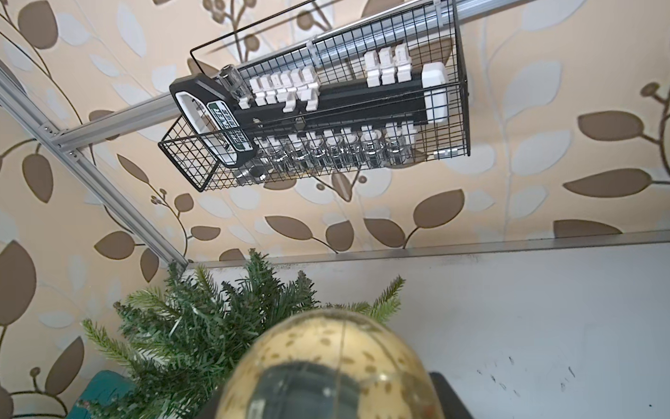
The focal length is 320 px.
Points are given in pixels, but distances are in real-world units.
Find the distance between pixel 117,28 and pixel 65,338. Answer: 62.6 cm.
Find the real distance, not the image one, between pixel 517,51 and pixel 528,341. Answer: 38.1 cm.
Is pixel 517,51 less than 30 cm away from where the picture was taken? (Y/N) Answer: N.
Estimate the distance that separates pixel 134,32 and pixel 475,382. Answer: 73.0 cm.
